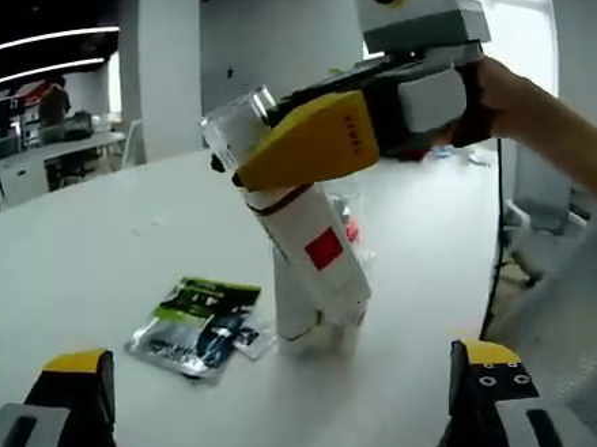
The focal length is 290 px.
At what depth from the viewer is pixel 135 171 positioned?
926 mm

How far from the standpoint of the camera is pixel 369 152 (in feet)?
0.312

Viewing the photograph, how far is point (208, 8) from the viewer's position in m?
2.999

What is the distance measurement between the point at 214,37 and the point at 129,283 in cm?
382.4

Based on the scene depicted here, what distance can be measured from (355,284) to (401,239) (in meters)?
0.407

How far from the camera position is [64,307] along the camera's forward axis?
0.295 m

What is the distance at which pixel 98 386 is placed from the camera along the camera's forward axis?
6.6 centimetres

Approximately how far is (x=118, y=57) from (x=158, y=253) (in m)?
3.125

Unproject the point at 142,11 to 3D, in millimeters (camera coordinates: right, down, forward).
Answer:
(-1460, -2041, 1901)

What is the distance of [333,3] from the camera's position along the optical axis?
2185mm

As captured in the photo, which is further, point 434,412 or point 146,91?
point 146,91

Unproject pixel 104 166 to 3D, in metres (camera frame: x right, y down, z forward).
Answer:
(-2.108, -0.615, 2.584)

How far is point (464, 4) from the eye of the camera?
98mm

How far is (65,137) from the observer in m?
2.159

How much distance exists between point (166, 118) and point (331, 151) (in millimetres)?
3014

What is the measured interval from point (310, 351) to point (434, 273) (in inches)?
9.52

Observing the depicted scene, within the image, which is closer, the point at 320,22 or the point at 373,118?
the point at 373,118

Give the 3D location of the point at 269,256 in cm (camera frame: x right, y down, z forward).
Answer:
(-4.5, 5.2, 45.7)

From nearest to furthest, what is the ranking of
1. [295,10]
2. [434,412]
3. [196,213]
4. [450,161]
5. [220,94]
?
[434,412], [196,213], [450,161], [295,10], [220,94]

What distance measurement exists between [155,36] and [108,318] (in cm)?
291.7

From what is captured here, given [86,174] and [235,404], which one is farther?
[86,174]

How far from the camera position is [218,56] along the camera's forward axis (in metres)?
3.172

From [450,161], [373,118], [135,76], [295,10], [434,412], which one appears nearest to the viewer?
[373,118]
